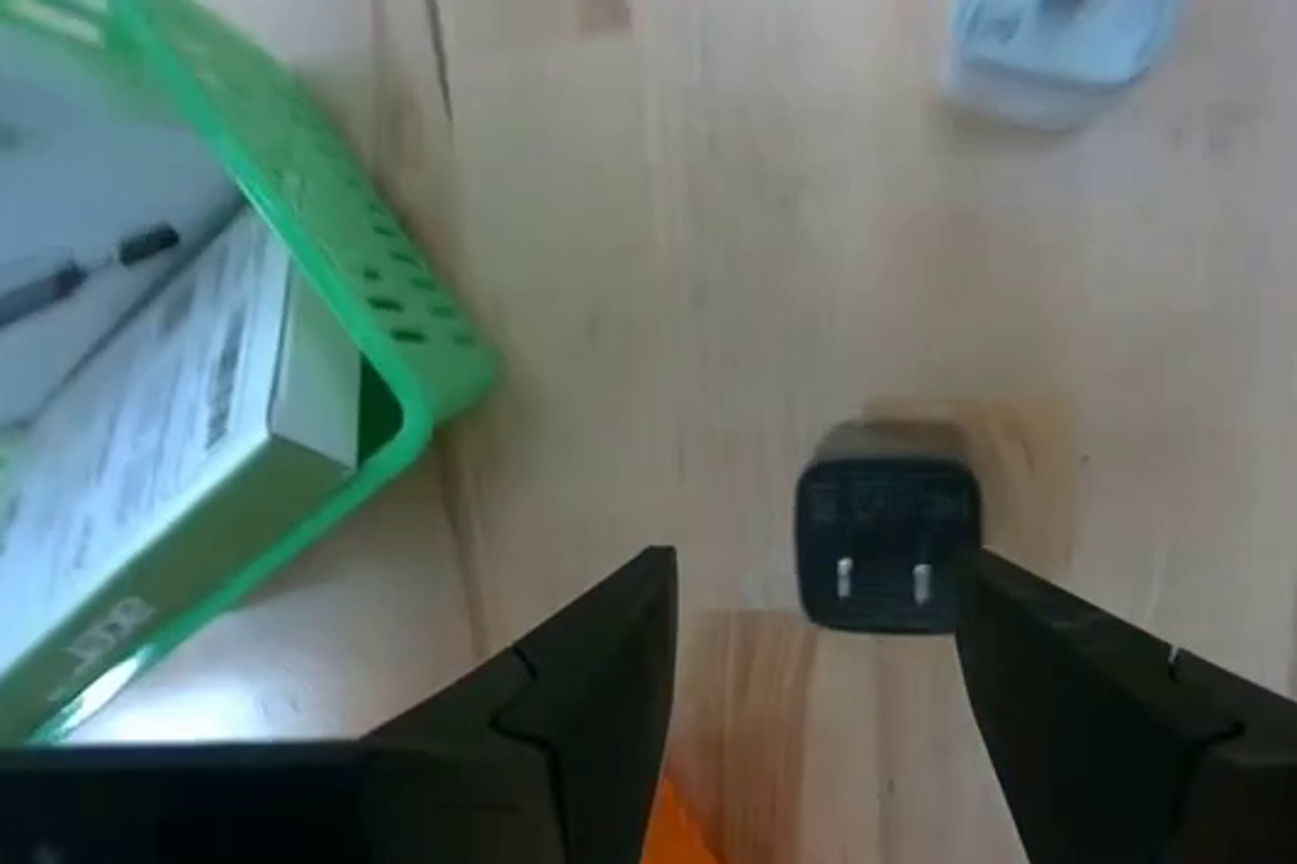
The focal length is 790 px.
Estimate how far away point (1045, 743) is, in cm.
8.0
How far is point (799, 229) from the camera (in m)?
0.208
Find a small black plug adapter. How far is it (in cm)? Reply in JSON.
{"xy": [886, 546], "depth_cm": 17.6}
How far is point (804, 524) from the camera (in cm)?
18.0
